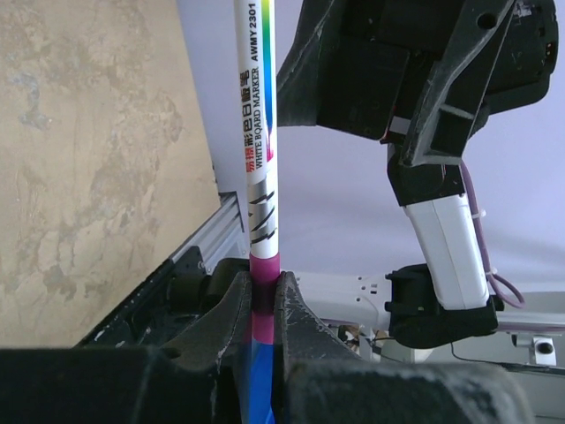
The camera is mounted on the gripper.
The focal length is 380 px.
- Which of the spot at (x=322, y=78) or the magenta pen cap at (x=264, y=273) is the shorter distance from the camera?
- The magenta pen cap at (x=264, y=273) is closest.
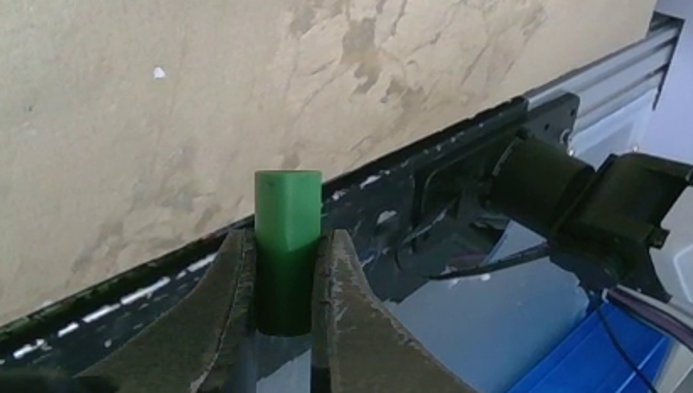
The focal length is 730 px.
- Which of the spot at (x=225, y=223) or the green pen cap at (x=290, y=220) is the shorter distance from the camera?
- The green pen cap at (x=290, y=220) is closest.
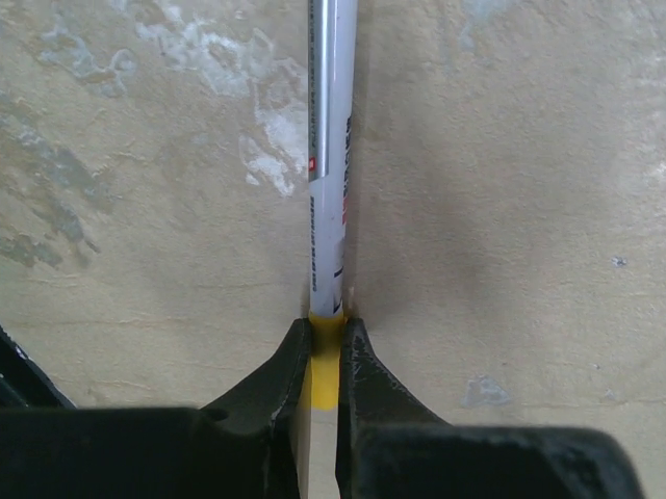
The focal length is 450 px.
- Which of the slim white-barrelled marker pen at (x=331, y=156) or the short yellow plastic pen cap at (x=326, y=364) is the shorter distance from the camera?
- The slim white-barrelled marker pen is closest.
